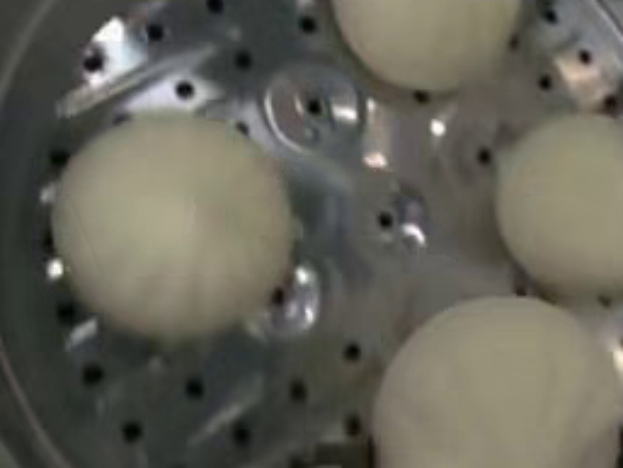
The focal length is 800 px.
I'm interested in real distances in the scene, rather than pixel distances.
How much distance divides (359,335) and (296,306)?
0.03 m

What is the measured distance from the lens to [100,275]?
25.9 cm

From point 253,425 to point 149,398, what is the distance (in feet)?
0.12

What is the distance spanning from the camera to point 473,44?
0.982 ft

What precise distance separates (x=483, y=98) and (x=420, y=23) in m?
0.05

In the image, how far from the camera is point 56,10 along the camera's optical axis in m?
0.30

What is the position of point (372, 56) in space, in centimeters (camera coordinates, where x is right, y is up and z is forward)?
(2.4, 6.7, 30.8)

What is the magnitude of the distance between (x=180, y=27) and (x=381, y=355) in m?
0.14

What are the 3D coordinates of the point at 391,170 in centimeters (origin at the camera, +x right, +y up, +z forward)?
(3.2, 2.5, 31.7)

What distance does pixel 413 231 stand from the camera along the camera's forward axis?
1.030 feet

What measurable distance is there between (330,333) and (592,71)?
0.16 metres

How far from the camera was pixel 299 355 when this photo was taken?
0.983 feet

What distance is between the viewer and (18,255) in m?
0.29

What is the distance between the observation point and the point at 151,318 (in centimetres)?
26.4

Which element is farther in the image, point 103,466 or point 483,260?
point 483,260

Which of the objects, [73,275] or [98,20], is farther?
[98,20]

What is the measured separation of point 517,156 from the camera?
308 millimetres

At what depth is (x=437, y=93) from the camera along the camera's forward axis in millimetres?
321

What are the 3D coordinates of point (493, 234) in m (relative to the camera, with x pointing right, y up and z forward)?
(0.074, 0.000, 0.318)

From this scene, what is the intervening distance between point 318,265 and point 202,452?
0.257 ft

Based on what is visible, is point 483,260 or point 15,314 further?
point 483,260
